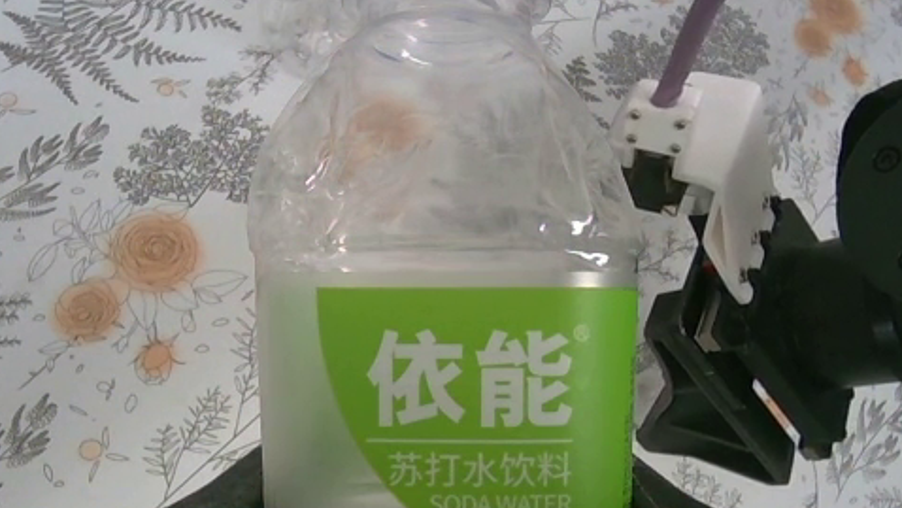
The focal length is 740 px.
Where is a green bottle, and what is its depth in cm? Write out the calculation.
Pixel: (448, 276)
Edges: (259, 351), (633, 351)
Span in pixels = 633 - 259 = 374 px
True span ≈ 5.1 cm
Depth = focal length · true span / span in pixels = 740 · 5.1 / 374 = 10.1 cm
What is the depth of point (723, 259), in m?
0.253
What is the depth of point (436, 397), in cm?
9.3
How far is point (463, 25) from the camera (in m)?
0.106
